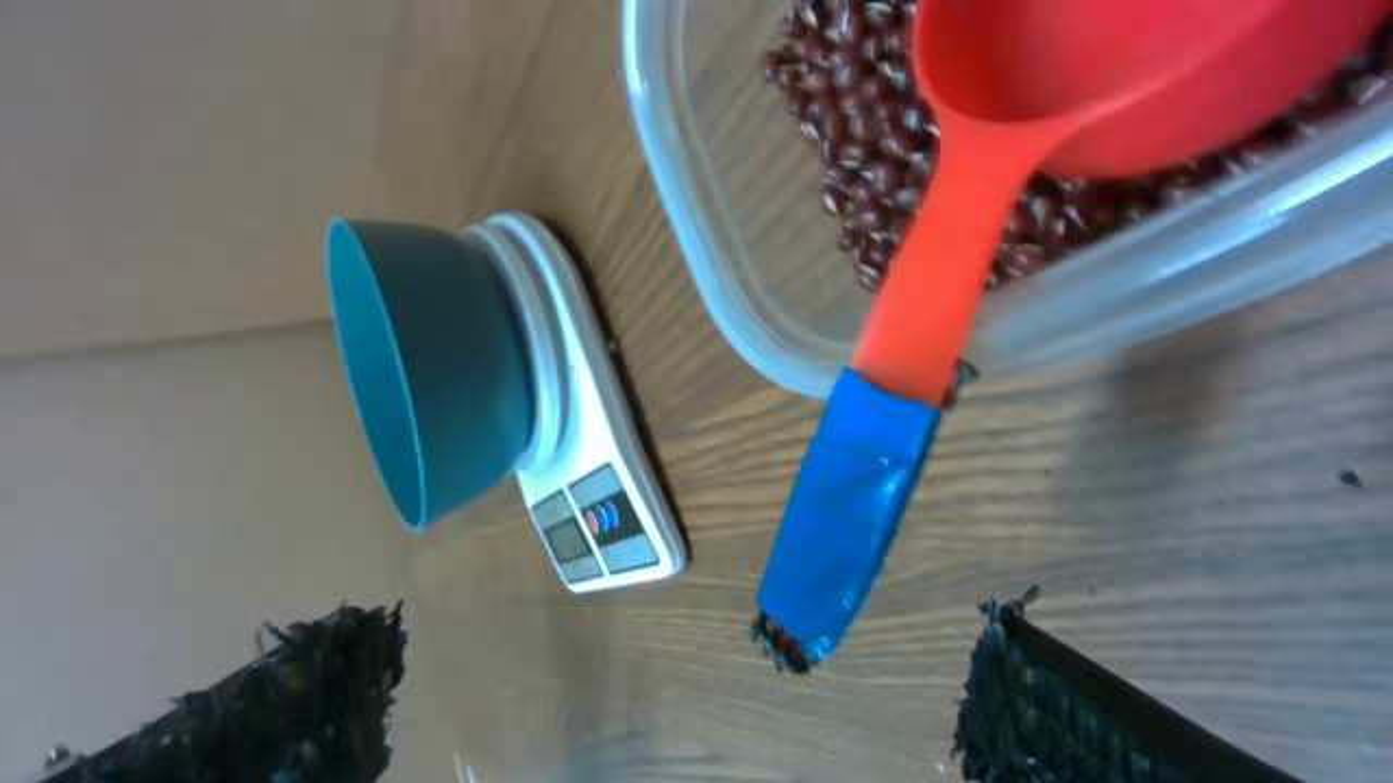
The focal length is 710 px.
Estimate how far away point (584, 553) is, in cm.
41.0
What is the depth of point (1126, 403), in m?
0.16
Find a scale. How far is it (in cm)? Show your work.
Location: (588, 479)
Opposite edges: (490, 218), (627, 584)
Apparent size = √((627 - 490)² + (584 - 218)²) = 391 px
Real size ≈ 21.0 cm
Depth = focal length × real size / apparent size = 710 × 21.0 / 391 = 38.1 cm
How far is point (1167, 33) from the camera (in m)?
0.09
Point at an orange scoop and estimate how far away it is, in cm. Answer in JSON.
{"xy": [1080, 88], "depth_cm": 10.3}
